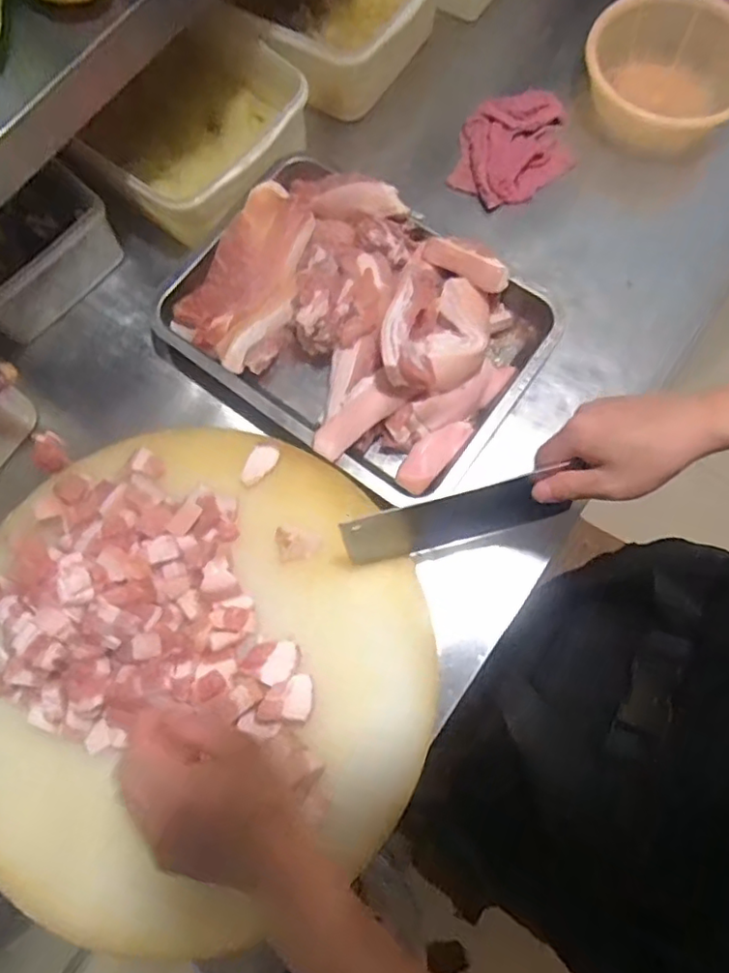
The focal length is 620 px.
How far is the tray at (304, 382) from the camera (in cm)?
59.5
